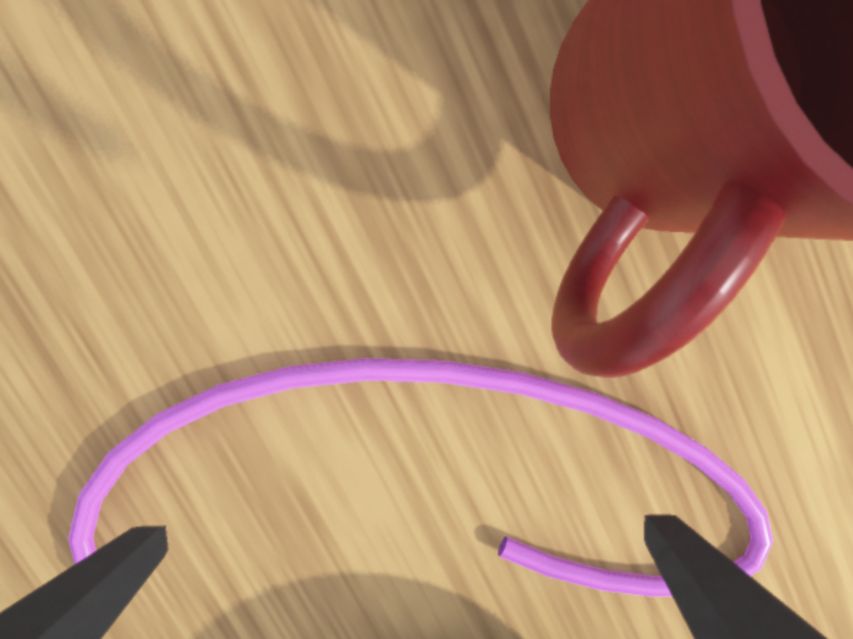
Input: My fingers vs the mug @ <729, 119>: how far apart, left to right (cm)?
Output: Laterally, the mug @ <729, 119> lies away from the gripper tips by 4.3 centimetres right.
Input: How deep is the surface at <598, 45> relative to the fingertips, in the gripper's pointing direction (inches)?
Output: The approach depth from the fingertips to the surface at <598, 45> is about 1.0 inches.
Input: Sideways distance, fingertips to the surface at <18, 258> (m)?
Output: Measured left/right from the fingertips, the surface at <18, 258> sits 0.110 metres left.
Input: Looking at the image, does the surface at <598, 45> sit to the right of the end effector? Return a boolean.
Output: true
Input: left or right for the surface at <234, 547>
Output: The surface at <234, 547> is positioned to the gripper's left.
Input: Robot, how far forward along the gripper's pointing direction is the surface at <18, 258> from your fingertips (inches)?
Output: Along where the gripper points, the separation between its tips and the surface at <18, 258> is 3.0 inches.
